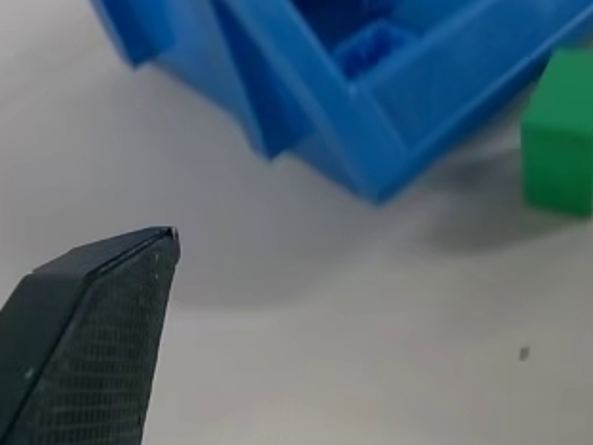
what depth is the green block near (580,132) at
approximately 0.176 metres
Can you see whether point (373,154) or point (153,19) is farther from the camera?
point (153,19)
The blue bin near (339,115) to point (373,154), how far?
approximately 0.013 metres
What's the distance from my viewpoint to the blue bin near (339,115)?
approximately 0.186 metres
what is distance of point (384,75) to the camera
approximately 0.187 metres
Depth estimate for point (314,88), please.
approximately 0.185 metres
